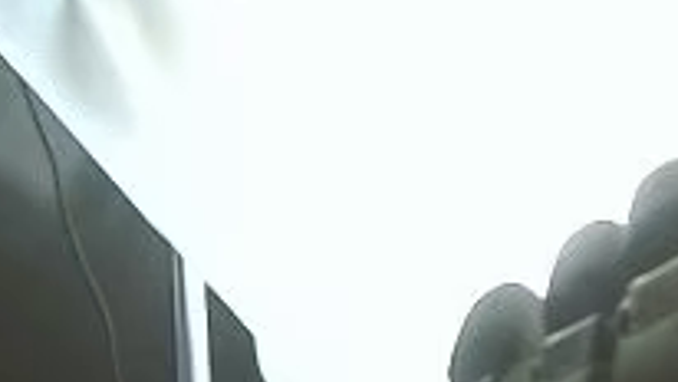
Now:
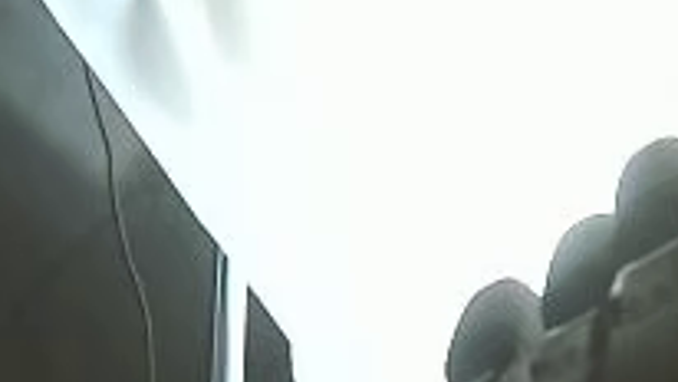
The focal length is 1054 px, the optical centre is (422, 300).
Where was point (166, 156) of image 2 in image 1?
[110, 164]
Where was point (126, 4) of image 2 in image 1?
[56, 18]
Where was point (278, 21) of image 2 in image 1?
[201, 17]
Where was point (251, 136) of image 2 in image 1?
[189, 133]
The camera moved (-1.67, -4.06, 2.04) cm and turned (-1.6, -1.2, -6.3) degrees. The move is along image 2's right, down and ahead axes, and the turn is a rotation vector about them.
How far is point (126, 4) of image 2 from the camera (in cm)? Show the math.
Match in image 1: (56, 18)
Lens distortion: small
Corrected for the turn = (56, 18) rotated by (1.6, 1.2, 6.3) degrees = (112, -49)
Parallax in y = -49 - 4 = -53 px
Pixels from centre = -49 - 300 = -349 px
Depth = (focal length * move down - pixels from centre * move ahead) / parallax = (1054 * (-4.06) - (-349) * 2.04) / (-53) = (-4279.24 - (-711.96)) / (-53) = -3567.28 / (-53) = 67.3 cm
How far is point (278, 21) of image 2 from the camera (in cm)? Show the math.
Match in image 1: (201, 17)
Lens distortion: small
Corrected for the turn = (201, 17) rotated by (1.6, 1.2, 6.3) degrees = (256, -35)
Parallax in y = -35 - 21 = -56 px
Pixels from centre = -35 - 300 = -335 px
Depth = (focal length * move down - pixels from centre * move ahead) / parallax = (1054 * (-4.06) - (-335) * 2.04) / (-56) = (-4279.24 - (-683.4)) / (-56) = -3595.84 / (-56) = 64.2 cm
